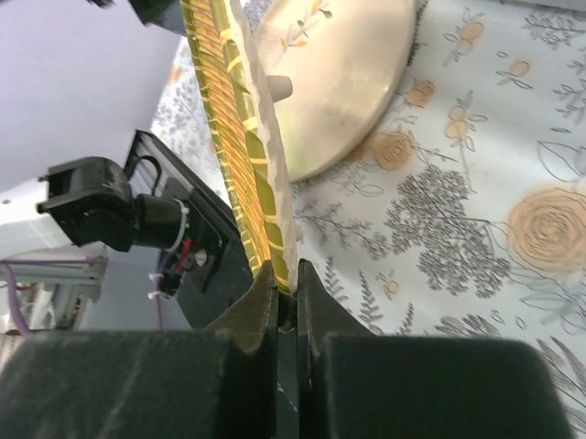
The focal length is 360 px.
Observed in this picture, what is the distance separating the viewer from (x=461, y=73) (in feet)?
0.700

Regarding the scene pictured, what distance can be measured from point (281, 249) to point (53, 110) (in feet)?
2.115

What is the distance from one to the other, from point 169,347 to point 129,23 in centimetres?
68.7

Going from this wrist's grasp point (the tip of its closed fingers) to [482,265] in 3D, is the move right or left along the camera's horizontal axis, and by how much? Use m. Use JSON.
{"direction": "right", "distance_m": 0.100}

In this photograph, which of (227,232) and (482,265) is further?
(227,232)

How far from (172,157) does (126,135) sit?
0.640ft

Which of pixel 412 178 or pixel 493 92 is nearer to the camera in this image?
pixel 493 92

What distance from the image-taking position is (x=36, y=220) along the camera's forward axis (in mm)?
336

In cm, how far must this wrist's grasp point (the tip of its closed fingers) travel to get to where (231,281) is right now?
22.4

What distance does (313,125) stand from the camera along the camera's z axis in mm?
296

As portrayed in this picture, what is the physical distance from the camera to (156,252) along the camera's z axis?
51.6 centimetres

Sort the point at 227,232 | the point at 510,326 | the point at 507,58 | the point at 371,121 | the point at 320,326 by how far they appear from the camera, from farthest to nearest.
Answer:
the point at 227,232, the point at 371,121, the point at 507,58, the point at 510,326, the point at 320,326

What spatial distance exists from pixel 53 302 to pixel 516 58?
100.2 cm

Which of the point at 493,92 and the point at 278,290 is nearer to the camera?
the point at 278,290

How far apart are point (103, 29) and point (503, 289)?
654 millimetres

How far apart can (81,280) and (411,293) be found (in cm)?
70.8

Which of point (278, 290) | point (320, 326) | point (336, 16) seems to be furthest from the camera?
point (336, 16)

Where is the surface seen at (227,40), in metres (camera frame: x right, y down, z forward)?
(-0.016, -0.044, 0.085)

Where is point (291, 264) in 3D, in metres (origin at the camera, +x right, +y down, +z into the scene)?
(0.000, 0.012, 0.103)

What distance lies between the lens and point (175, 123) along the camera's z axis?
54.5 cm

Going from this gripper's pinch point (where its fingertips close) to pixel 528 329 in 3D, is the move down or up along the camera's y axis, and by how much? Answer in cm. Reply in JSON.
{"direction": "down", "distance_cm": 3.1}

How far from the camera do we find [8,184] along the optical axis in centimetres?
58.8

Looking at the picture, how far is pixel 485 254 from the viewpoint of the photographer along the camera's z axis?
186 millimetres

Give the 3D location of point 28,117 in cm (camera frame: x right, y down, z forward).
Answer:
(-42.0, -16.9, 56.5)

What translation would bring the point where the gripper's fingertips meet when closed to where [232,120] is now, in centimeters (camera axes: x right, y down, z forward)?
(-2.8, -6.9, 2.6)

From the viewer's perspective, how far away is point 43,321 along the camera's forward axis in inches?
34.06

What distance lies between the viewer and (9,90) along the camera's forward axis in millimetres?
537
